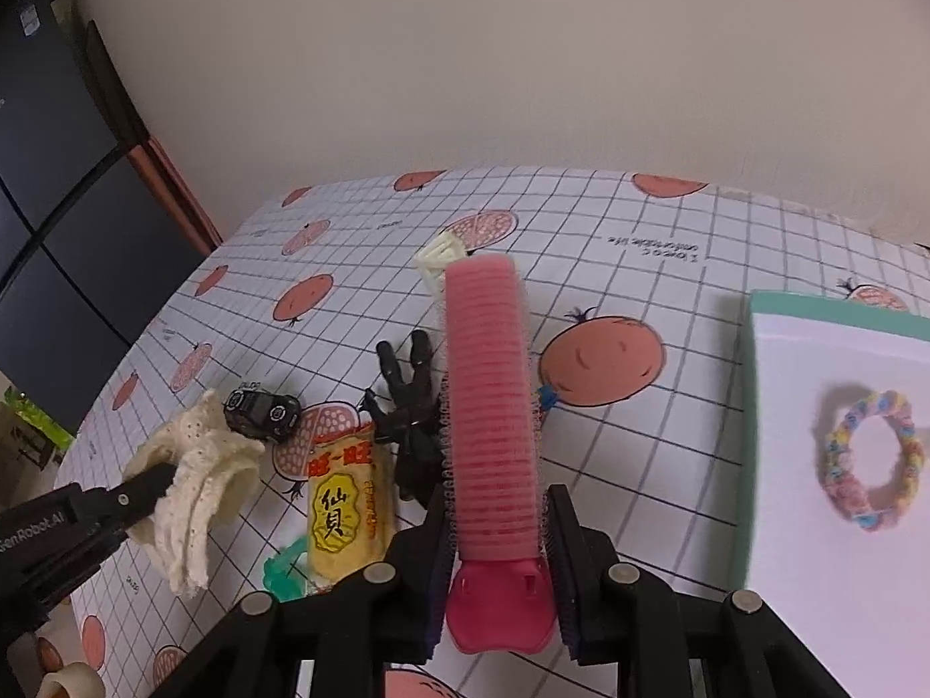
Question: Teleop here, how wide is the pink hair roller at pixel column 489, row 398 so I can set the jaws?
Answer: 2.1 centimetres

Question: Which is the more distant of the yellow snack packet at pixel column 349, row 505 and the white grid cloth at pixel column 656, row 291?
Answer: The white grid cloth

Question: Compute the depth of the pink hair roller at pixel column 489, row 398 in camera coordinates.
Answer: 9.8 centimetres

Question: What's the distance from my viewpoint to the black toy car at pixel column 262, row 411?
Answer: 24.5 centimetres

